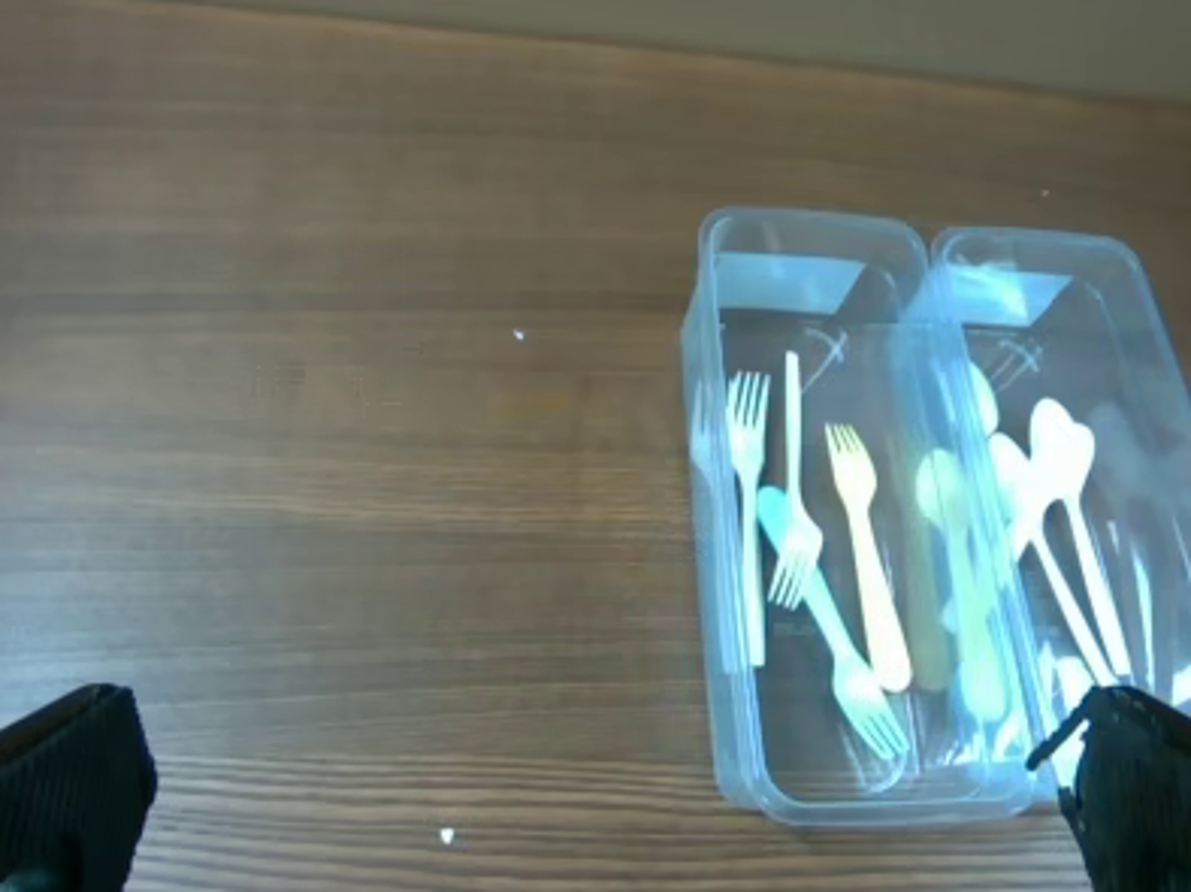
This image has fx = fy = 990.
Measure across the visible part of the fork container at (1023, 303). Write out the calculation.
Actual size ≈ 31.5 cm
Edges: (968, 230), (1015, 811)
Size in the image = √((1015 - 968)² + (811 - 230)²) = 583 px
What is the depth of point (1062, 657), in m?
0.555
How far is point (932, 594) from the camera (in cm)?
56.1
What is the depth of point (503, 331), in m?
0.600
